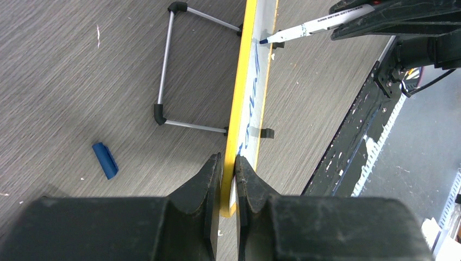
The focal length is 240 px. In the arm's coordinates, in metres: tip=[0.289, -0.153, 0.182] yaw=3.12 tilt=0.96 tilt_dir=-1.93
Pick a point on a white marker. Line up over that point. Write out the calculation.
White marker: pixel (330, 22)
Spot straight below the gripper: (171, 147)
Gap right in the picture ≈ 0.077 m
Gap up in the picture ≈ 0.098 m
Picture right, in the arm's axes = (cos(yaw), sin(yaw)) = (cos(3.12), sin(3.12)) = (-1.000, 0.022)
Picture up, in the arm's axes = (-sin(yaw), cos(yaw)) = (-0.022, -1.000)
Move = gap right * picture right + gap up * picture up = 0.077 * (-1.000, 0.022) + 0.098 * (-0.022, -1.000) = (-0.079, -0.096) m
New position = tip + move = (0.289, -0.153) + (-0.079, -0.096) = (0.210, -0.249) m
Distance to move = sqrt((-0.079)^2 + (-0.096)^2) = 0.124 m
Already lined up (within 0.02 m)? 0.124 >= 0.02, so no
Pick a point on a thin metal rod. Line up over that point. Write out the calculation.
Thin metal rod: pixel (191, 10)
Spot straight below the gripper: (171, 147)
Gap right in the picture ≈ 0.023 m
Gap up in the picture ≈ 0.179 m
Picture right, in the arm's axes = (cos(yaw), sin(yaw)) = (cos(3.12), sin(3.12)) = (-1.000, 0.022)
Picture up, in the arm's axes = (-sin(yaw), cos(yaw)) = (-0.022, -1.000)
Move = gap right * picture right + gap up * picture up = 0.023 * (-1.000, 0.022) + 0.179 * (-0.022, -1.000) = (-0.027, -0.178) m
New position = tip + move = (0.289, -0.153) + (-0.027, -0.178) = (0.262, -0.331) m
Distance to move = sqrt((-0.027)^2 + (-0.178)^2) = 0.180 m
Already lined up (within 0.02 m)? 0.180 >= 0.02, so no
